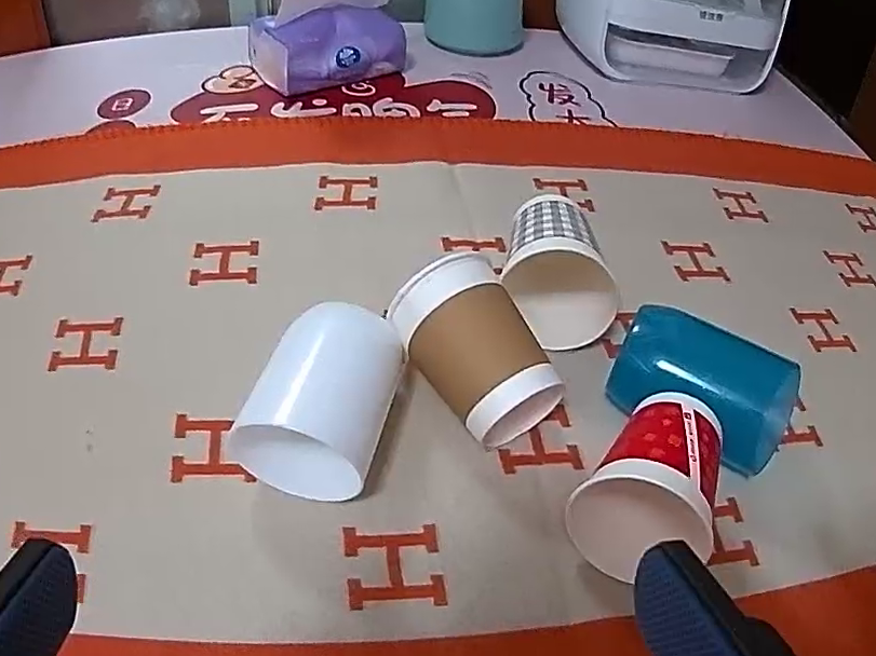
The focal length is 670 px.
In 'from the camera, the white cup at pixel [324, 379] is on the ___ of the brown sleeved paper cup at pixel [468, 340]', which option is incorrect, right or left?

Right

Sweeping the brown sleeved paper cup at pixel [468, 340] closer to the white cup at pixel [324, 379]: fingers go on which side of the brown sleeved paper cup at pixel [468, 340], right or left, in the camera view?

Right

